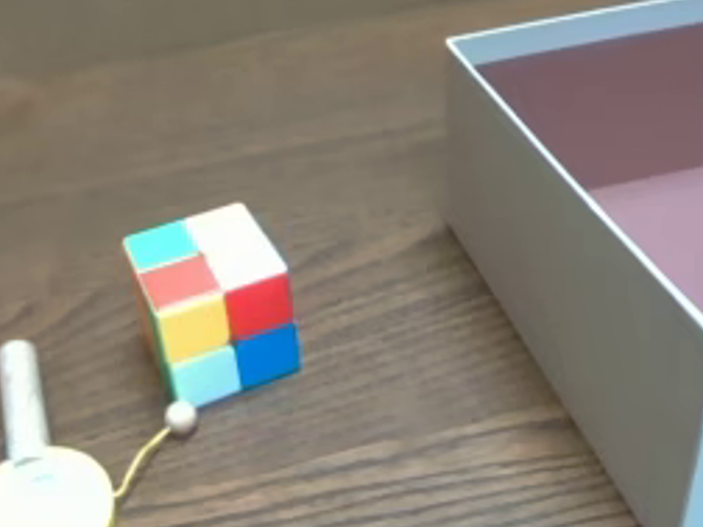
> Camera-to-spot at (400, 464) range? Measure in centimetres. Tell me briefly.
The scene depth at the spot at (400, 464) is 31.6 cm.
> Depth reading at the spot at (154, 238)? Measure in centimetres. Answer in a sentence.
The distance from the camera to the spot at (154, 238) comes out to 34.1 cm.
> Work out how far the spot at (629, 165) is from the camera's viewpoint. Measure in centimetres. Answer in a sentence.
The range from the camera to the spot at (629, 165) is 43.0 cm.
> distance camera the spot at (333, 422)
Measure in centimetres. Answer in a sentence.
The z-distance from the camera to the spot at (333, 422) is 33.2 cm.
